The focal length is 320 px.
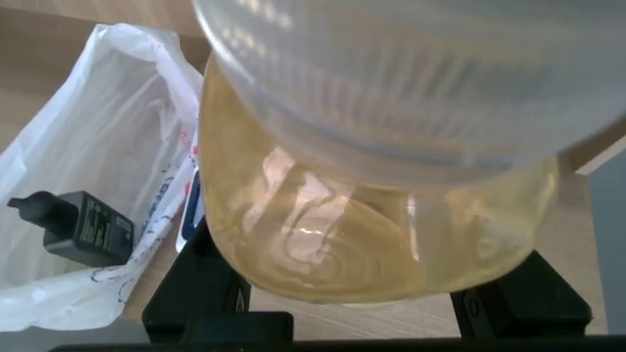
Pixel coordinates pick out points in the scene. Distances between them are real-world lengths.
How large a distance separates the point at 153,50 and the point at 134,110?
11.2 centimetres

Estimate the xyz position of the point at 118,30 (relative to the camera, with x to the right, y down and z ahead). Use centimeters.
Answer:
(-24.0, -17.8, 39.5)

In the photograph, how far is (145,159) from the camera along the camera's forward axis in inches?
19.04

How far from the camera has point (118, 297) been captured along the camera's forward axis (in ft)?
1.205

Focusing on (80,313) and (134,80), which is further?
(134,80)

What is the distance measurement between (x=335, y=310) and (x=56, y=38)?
0.718 m

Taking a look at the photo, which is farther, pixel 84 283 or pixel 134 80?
pixel 134 80

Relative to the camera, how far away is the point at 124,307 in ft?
1.247

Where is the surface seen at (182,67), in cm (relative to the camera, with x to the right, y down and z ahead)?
(-17.2, -14.1, 42.3)

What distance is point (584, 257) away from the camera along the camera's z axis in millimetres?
389

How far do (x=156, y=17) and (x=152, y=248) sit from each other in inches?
18.69

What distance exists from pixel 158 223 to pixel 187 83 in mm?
190

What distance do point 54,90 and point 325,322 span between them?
0.581 meters

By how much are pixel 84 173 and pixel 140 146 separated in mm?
82

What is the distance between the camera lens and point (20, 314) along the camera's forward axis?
1.043 feet

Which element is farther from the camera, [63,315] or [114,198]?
[114,198]

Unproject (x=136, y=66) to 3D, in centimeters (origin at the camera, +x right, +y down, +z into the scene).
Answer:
(-25.4, -15.5, 46.0)

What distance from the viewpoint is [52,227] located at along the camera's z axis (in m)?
0.320

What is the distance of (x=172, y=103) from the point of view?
50.9 centimetres

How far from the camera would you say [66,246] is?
12.92 inches

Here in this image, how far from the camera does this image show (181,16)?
1.984ft
